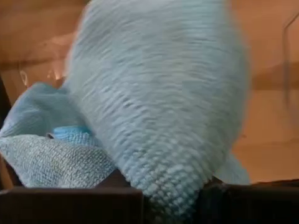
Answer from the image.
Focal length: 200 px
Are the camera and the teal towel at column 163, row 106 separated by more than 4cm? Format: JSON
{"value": true}
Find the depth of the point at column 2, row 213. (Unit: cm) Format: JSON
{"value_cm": 3.3}
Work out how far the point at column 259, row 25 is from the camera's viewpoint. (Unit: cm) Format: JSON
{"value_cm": 20.1}
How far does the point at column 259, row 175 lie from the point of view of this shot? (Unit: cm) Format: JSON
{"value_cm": 24.3}
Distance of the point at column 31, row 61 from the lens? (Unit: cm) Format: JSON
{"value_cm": 22.0}
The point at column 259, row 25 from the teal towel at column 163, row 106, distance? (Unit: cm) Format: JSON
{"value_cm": 18.7}
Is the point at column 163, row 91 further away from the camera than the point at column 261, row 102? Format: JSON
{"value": false}
